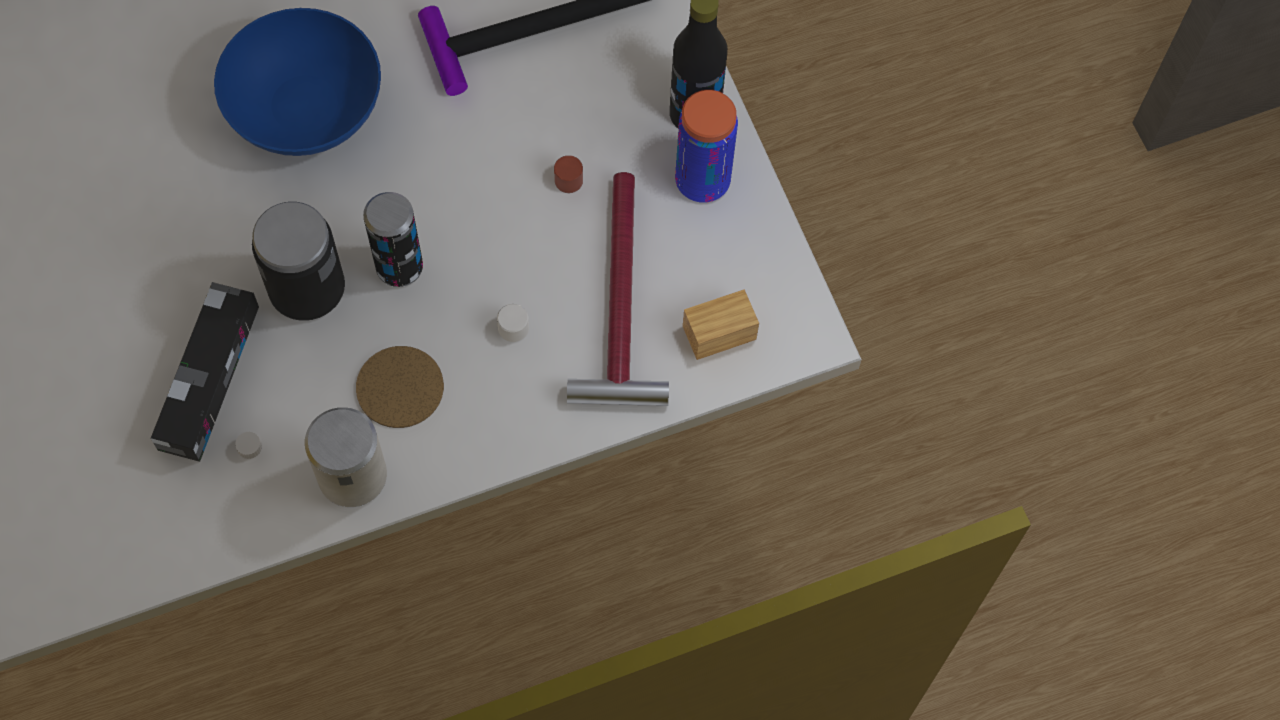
**Quick sanity check: the point at (108, 638) more than 4 feet out from the camera?**
yes

**The cylinder at (568, 174) — depth? Reply in plain English.**
It's roughly 7.4 feet from the lens.

**How far away does the point at (352, 33) sit from the point where this was shot? Reply in plain English.**
Looks like 7.5 feet.

**Could you check which is nearer to the camera, the point at (405, 534) or the hammer at (501, 33)? Reply in plain English.**
It looks like the hammer at (501, 33) is nearer.

**Range to the coaster at (399, 386)? Reply in plain English.**
7.1 feet, roughly.

